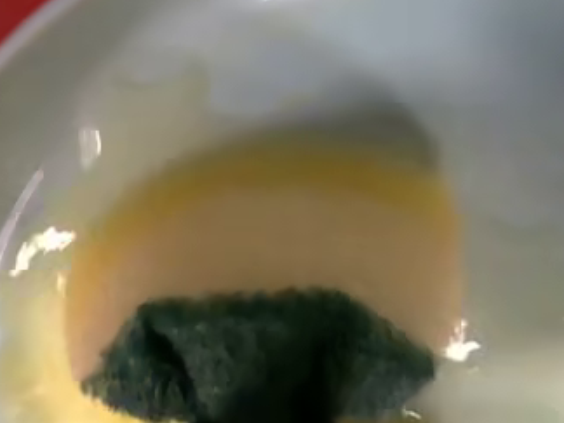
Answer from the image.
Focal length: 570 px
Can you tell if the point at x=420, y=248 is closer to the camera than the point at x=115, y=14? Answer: No.
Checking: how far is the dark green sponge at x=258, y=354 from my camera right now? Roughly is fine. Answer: About 9 centimeters.
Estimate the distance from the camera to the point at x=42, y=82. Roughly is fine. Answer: About 8 centimeters.
